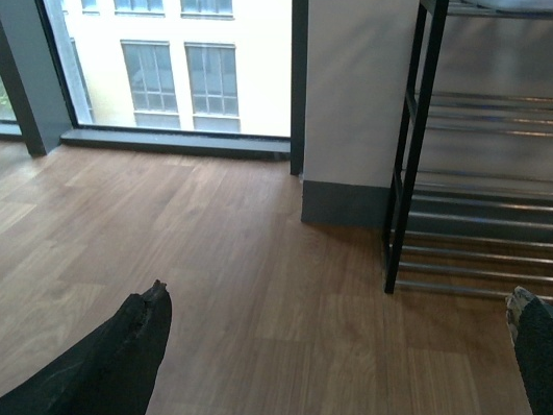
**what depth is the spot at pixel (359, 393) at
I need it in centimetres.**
63.3 cm

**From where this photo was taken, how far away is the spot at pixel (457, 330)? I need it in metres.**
0.722 m

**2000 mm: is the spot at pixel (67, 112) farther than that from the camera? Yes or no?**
no

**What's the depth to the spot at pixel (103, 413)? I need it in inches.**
2.9 in

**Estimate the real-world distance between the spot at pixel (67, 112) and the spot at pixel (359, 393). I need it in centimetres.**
142.8 cm

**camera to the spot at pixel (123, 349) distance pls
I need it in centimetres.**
7.8 cm

